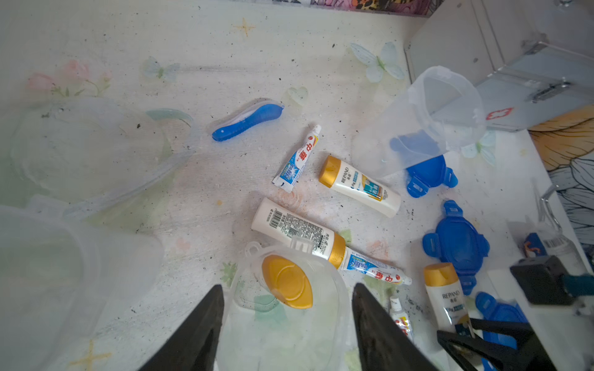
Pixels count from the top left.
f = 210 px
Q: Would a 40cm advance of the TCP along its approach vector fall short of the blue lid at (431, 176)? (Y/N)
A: N.
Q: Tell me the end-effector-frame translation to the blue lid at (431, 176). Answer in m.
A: 0.229 right / 0.060 down / 0.241 forward
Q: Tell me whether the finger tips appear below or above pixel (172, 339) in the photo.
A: Above.
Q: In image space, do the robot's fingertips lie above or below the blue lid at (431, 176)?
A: Below.
